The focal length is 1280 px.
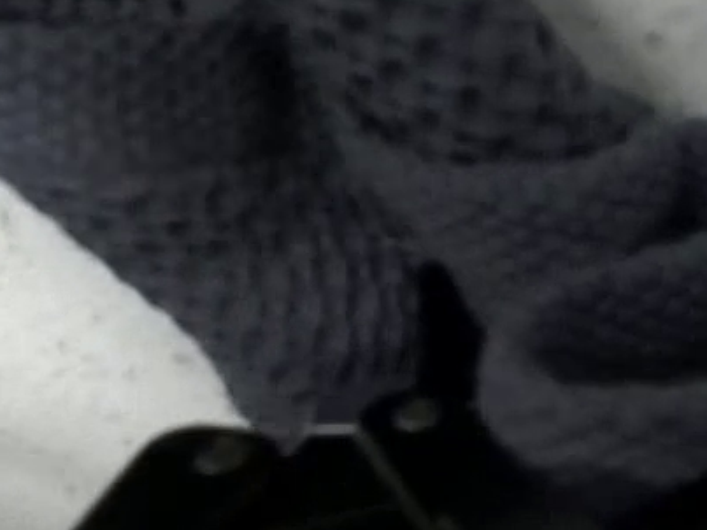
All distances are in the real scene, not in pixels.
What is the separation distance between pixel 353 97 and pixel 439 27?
1.4 centimetres

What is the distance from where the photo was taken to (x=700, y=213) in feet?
0.479

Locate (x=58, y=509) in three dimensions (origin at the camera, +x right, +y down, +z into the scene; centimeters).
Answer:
(-4.9, 4.1, 22.0)

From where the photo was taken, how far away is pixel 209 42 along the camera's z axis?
0.152 metres

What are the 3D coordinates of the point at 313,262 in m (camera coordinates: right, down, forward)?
(-0.005, 0.000, 0.162)

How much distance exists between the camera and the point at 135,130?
0.156 meters

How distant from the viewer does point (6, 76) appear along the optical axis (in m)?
0.157

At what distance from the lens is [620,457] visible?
11.6cm

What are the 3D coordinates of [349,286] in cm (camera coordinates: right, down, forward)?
(0.0, 0.3, 16.1)

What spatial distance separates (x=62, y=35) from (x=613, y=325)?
73mm

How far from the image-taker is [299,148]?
16.1 centimetres

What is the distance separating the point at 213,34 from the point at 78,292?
0.179 feet

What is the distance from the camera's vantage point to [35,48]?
15.5 centimetres

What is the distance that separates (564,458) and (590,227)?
0.119ft

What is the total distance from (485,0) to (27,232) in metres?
0.079

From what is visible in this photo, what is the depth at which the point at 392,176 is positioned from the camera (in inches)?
5.97

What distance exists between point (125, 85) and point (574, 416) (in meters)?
0.069

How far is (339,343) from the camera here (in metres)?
0.162
